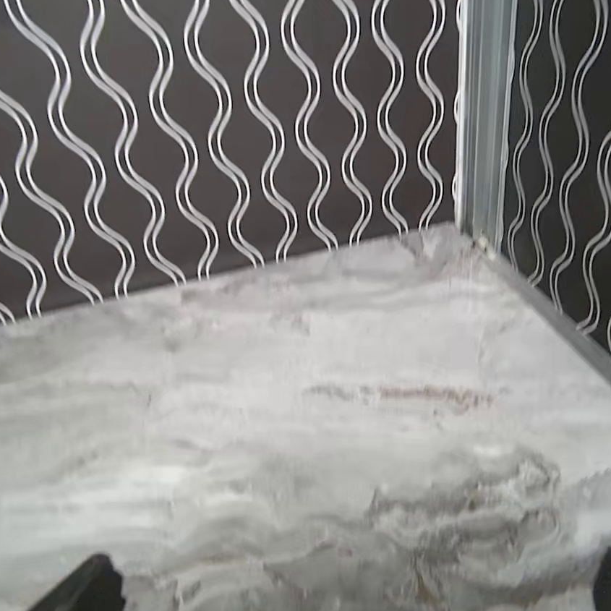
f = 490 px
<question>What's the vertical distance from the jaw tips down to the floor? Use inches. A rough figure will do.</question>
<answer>5 inches</answer>
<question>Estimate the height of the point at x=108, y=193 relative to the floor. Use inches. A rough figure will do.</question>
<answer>3 inches</answer>
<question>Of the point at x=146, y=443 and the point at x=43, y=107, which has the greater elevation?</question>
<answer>The point at x=43, y=107</answer>
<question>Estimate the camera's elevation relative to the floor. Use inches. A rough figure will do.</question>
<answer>9 inches</answer>
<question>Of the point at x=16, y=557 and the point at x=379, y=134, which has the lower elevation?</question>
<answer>The point at x=16, y=557</answer>
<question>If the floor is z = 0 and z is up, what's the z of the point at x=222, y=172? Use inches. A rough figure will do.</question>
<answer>3 inches</answer>
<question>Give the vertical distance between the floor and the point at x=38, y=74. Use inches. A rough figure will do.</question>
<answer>7 inches</answer>
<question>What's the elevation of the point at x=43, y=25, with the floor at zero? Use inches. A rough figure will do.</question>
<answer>8 inches</answer>
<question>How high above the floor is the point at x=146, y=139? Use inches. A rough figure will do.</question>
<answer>5 inches</answer>
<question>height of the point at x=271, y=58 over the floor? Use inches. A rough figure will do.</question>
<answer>6 inches</answer>
